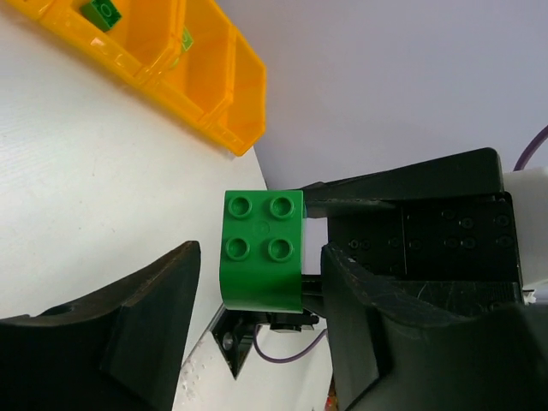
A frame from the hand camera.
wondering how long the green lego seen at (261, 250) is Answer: That's around 4.9 centimetres.
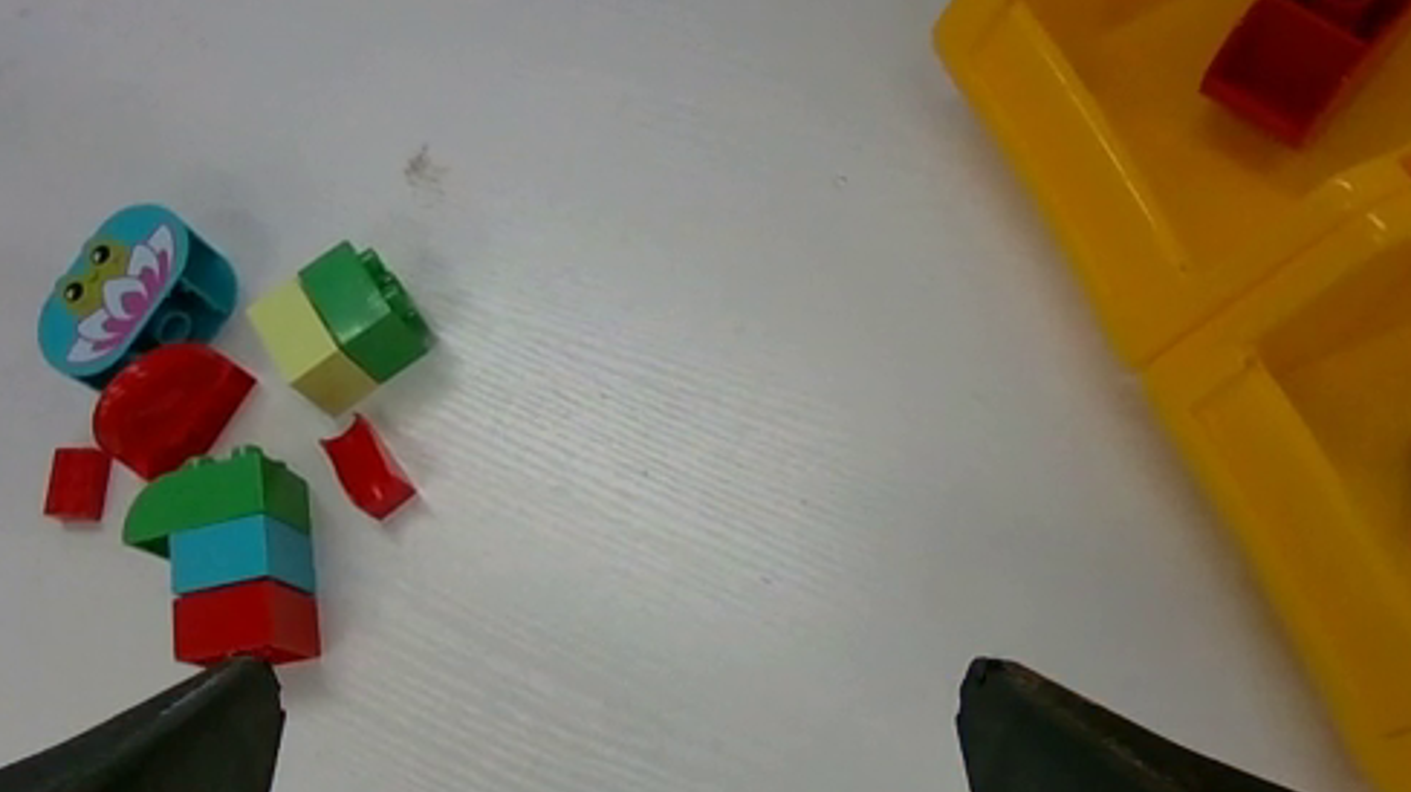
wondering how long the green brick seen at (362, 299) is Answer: That's around 4.1 centimetres.
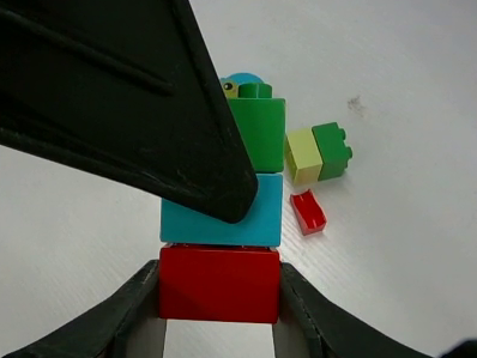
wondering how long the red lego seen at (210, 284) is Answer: That's around 3.1 centimetres.
